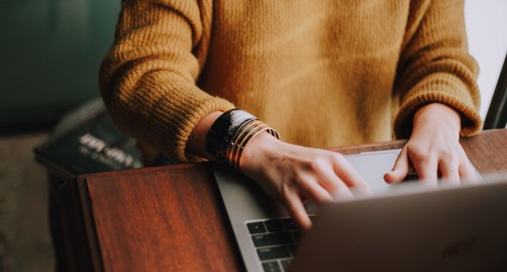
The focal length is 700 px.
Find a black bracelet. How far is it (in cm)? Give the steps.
Pixel: (225, 132)
Edge pixels: (210, 154), (240, 110)
Size in the image = sqrt((240 - 210)^2 + (154 - 110)^2) = 53 px
Real size: about 5.9 cm
Depth = focal length * real size / size in the image = 700 * 5.9 / 53 = 77.9 cm
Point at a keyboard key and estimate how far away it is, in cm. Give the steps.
Pixel: (272, 238)
Edge pixels: (252, 239), (291, 238)
Size in the image = sqrt((291 - 252)^2 + (239 - 238)^2) = 39 px
Real size: about 3.9 cm
Depth = focal length * real size / size in the image = 700 * 3.9 / 39 = 70.0 cm
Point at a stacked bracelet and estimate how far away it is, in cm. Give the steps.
Pixel: (234, 136)
Edge pixels: (208, 151), (258, 119)
Size in the image = sqrt((258 - 208)^2 + (151 - 119)^2) = 59 px
Real size: about 6.6 cm
Depth = focal length * real size / size in the image = 700 * 6.6 / 59 = 78.3 cm
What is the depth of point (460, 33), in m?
0.984
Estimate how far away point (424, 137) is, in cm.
82.8
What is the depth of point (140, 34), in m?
0.864
